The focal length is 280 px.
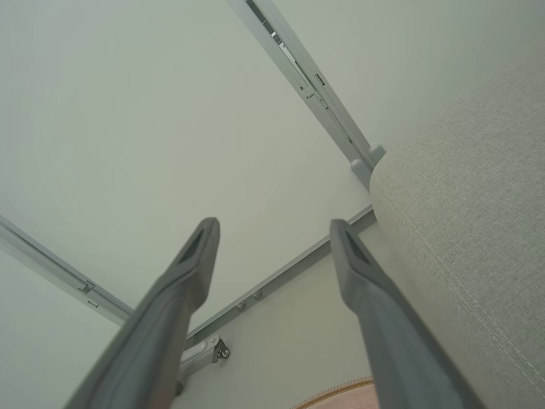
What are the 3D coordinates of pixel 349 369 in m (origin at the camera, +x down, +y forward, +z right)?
(0.384, 0.645, 0.180)

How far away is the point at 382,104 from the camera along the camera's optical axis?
775mm

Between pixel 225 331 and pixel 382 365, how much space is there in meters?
1.15

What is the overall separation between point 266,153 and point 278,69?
0.23 m

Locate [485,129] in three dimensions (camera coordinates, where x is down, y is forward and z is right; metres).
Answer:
(-0.097, 0.356, 0.273)

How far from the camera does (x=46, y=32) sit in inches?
26.01

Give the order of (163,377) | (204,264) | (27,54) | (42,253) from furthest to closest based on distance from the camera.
(42,253)
(27,54)
(204,264)
(163,377)

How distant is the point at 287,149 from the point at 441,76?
455 mm

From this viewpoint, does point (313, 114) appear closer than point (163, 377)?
No

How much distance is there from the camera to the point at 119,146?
0.79 m

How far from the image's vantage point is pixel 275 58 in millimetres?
722

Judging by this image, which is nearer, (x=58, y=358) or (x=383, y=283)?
(x=383, y=283)

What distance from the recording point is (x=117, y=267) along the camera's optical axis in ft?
3.16

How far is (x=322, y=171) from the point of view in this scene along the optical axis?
2.802 ft

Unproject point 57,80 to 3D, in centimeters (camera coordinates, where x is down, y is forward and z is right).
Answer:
(-33.4, 70.8, -57.8)

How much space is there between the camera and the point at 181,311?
76 millimetres

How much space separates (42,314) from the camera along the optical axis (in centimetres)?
75.4

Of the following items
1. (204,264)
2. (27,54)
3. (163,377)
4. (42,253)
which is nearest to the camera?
(163,377)

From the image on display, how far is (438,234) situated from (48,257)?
1.14m

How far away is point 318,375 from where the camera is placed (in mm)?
690

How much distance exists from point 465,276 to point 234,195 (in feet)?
2.23

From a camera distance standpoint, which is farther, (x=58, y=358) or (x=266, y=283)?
(x=266, y=283)

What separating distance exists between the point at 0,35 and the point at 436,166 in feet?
3.40
